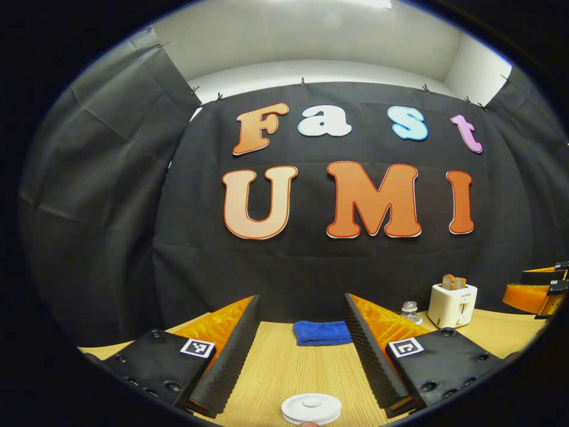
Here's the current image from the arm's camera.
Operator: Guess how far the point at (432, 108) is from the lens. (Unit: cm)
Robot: 65.4 cm
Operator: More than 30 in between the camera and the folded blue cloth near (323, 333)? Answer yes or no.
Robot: no
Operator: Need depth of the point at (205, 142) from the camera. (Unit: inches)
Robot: 33.2 in
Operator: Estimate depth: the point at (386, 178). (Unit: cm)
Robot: 63.9 cm
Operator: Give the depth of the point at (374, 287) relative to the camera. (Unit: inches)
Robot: 23.0 in
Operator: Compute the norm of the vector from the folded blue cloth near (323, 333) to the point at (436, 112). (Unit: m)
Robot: 1.292 m
